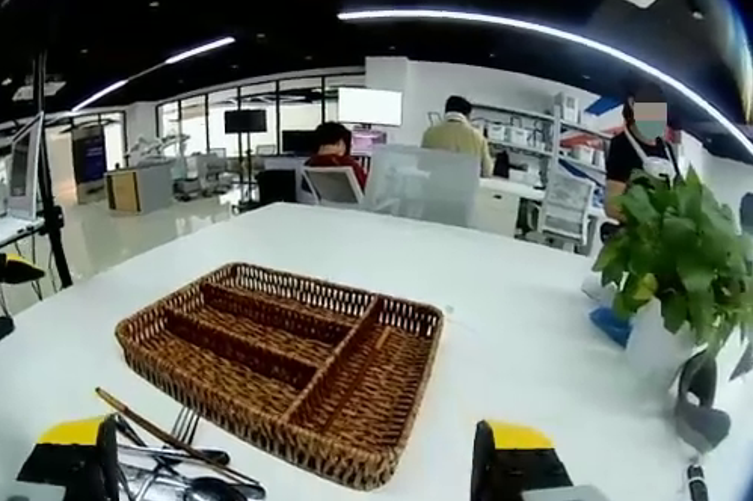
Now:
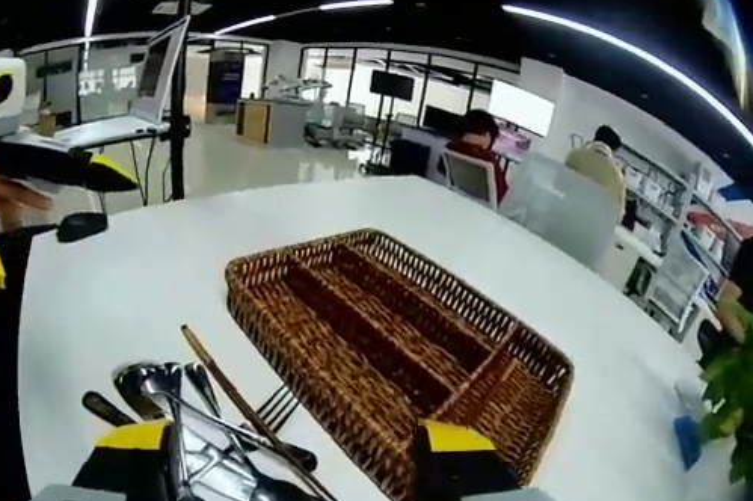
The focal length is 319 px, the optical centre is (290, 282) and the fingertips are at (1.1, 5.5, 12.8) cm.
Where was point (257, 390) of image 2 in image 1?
[165, 418]
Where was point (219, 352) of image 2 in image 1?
[129, 399]
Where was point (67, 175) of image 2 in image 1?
out of view
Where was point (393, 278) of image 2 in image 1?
[256, 298]
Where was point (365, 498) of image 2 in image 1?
[277, 472]
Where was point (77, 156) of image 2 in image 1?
out of view
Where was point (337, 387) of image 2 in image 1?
[228, 396]
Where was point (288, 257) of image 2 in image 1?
[164, 308]
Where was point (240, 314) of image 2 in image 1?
[137, 365]
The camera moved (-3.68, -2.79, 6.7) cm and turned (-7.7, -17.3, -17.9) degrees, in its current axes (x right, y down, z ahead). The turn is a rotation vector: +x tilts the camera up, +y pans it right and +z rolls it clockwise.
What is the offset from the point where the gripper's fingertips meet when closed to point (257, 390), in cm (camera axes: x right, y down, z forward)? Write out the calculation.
In image 1: (165, 418)
Lens distortion: too large to triangulate
Depth by eye: about 27.4 cm
Right of the camera: about -3.0 cm
Down from the camera: about 9.7 cm
Offset = (right, down, depth) - fingertips = (-3.0, 9.7, 27.4) - (1.1, 5.5, 12.8) = (-4.1, 4.2, 14.6) cm
Between the fingers? no
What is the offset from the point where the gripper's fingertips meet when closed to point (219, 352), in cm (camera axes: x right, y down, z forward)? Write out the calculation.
In image 1: (129, 399)
Lens distortion: too large to triangulate
Depth by eye: about 30.5 cm
Right of the camera: about -7.1 cm
Down from the camera: about 7.0 cm
Offset = (right, down, depth) - fingertips = (-7.1, 7.0, 30.5) - (1.1, 5.5, 12.8) = (-8.2, 1.5, 17.7) cm
Between the fingers? no
